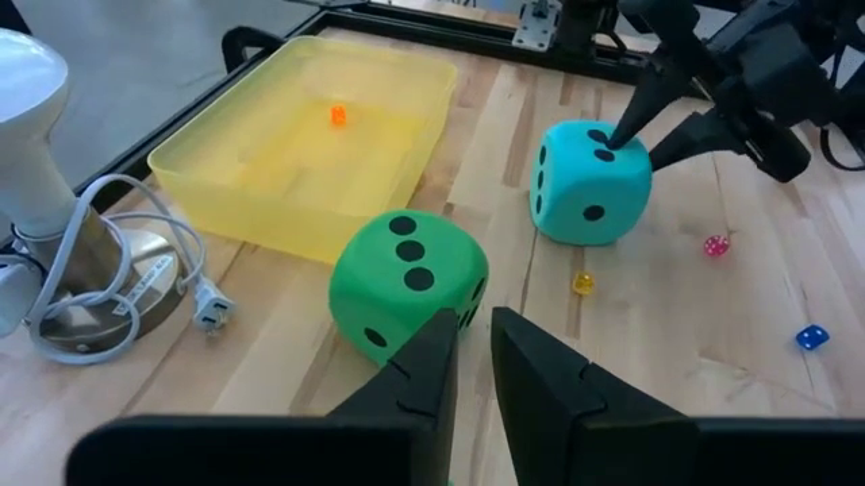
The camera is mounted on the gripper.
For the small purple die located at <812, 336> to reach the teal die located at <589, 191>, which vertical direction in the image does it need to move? Up.
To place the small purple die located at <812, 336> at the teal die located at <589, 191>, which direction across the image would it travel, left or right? Left.
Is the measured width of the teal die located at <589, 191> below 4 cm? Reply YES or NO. NO.
